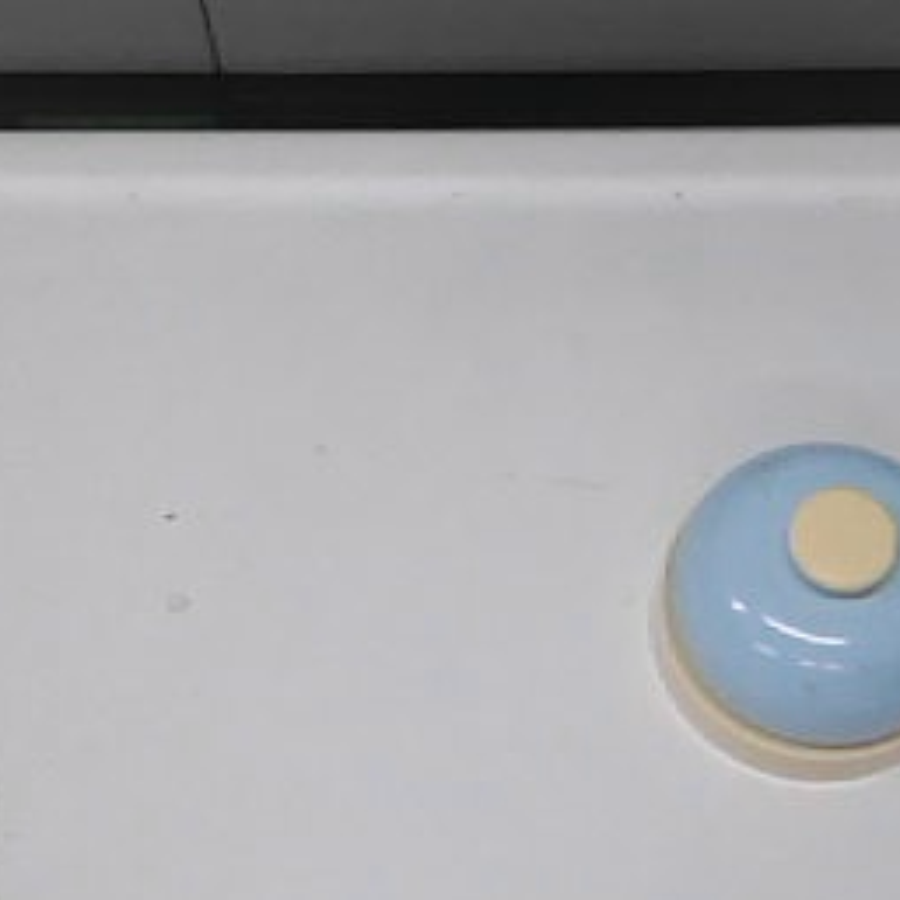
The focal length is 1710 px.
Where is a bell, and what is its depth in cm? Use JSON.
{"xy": [828, 604], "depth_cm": 30.8}
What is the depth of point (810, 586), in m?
0.31
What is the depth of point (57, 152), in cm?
39.1
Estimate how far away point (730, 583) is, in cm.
31.3
